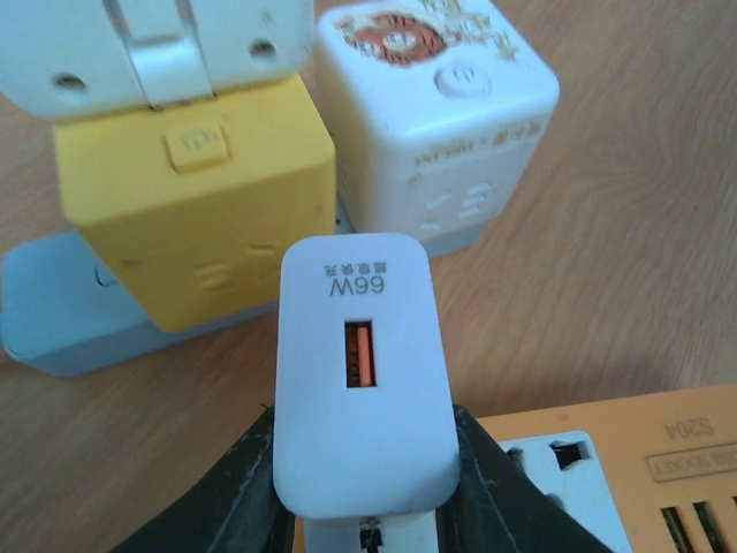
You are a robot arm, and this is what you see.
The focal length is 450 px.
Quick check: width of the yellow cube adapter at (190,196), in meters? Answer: 0.06 m
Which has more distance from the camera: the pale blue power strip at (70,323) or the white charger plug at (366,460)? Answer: The pale blue power strip
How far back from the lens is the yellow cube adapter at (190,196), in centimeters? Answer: 9 cm
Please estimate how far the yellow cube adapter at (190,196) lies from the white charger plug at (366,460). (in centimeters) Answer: 6 cm
